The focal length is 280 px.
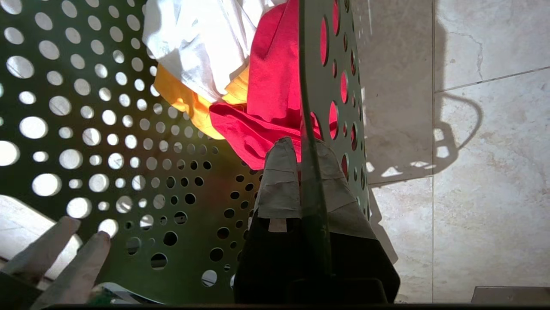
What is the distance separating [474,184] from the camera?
0.538 m

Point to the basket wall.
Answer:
[313,106]

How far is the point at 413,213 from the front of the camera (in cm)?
60.2

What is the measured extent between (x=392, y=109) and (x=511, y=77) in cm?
16.1

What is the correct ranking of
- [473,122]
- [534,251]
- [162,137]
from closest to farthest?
[162,137] → [473,122] → [534,251]

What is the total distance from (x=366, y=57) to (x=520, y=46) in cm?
19.5

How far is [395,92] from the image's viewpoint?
429 millimetres

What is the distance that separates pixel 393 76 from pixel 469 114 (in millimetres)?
144

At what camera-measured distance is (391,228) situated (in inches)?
25.23

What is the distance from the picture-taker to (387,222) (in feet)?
2.073

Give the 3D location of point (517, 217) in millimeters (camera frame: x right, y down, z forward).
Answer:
(519, 131, 585)

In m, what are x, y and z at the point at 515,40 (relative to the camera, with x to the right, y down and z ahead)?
(0.312, -0.150, 0.356)

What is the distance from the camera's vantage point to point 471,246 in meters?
0.637

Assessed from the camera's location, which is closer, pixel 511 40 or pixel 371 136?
pixel 511 40

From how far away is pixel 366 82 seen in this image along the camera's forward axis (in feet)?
1.395

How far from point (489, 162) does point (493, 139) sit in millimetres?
56

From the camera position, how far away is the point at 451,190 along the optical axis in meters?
0.550

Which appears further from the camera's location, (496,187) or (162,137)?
(496,187)
